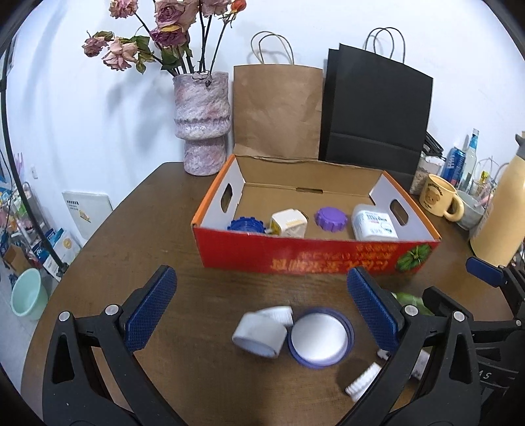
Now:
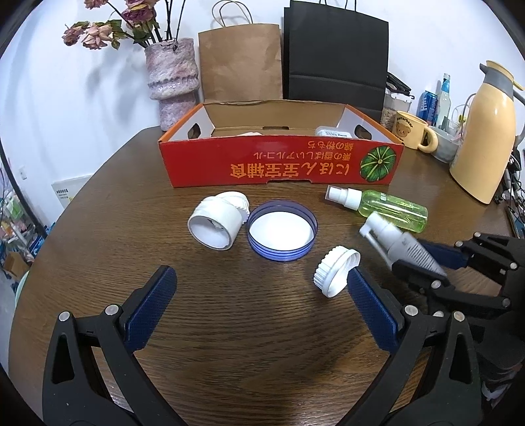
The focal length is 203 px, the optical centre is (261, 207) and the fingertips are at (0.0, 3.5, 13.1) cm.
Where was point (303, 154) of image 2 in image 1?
[348, 255]
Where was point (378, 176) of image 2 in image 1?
[409, 267]
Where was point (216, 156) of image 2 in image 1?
[256, 251]
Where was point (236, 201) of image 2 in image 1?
[283, 318]
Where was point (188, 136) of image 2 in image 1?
[221, 204]
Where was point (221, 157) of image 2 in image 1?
[262, 253]
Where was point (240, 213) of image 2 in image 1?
[285, 328]
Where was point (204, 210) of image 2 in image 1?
[249, 331]
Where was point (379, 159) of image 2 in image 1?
[415, 255]
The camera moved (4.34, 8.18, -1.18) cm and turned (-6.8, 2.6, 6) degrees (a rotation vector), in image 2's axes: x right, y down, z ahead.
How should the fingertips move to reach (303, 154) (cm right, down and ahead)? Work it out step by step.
Match in image 1: (348, 255)
Lens distortion: too large to triangulate
Estimated depth ≈ 23.1 cm
Right of the camera ≈ 5.0 cm
Down from the camera ≈ -6.3 cm
Offset = (right, down, depth) - fingertips = (5.0, -6.3, 23.1) - (0.0, 3.5, 13.1) = (5.0, -9.8, 10.0) cm
Would closing now pinch that exact spot? no
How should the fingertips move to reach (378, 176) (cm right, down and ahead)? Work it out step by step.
Match in image 1: (409, 267)
Lens distortion: too large to triangulate
Estimated depth ≈ 25.4 cm
Right of the camera ≈ 16.8 cm
Down from the camera ≈ -4.4 cm
Offset = (right, down, depth) - fingertips = (16.8, -4.4, 25.4) - (0.0, 3.5, 13.1) = (16.8, -7.9, 12.3) cm
Would closing now pinch that exact spot? no
